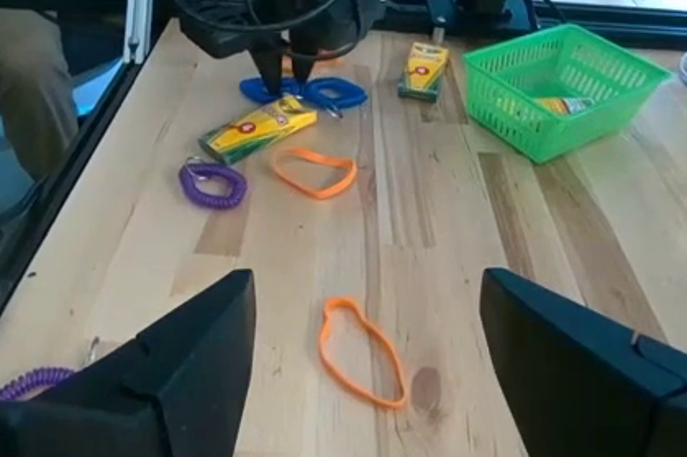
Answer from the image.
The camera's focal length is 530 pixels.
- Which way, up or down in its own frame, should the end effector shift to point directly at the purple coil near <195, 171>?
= down
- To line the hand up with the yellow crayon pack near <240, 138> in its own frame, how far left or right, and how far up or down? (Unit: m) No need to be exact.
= 0.08 to the left; 0.05 down
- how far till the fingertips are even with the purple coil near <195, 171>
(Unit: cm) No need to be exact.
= 29
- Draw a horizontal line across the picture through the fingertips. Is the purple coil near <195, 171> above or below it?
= above
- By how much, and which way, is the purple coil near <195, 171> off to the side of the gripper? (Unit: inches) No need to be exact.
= 4 to the left
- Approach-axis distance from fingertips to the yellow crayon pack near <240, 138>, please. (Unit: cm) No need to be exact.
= 32
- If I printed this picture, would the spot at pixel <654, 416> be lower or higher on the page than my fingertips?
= lower
